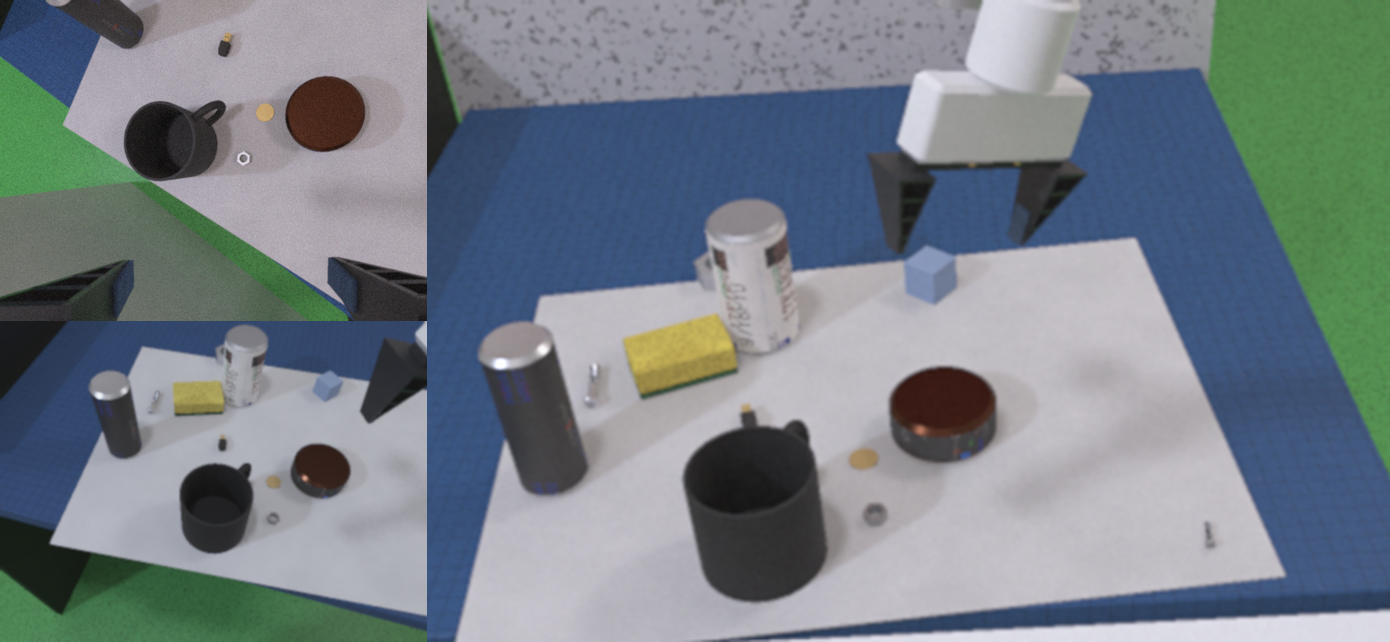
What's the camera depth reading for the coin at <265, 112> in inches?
14.7 inches
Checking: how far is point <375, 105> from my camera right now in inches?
13.2 inches
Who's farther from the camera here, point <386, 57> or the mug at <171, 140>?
the mug at <171, 140>
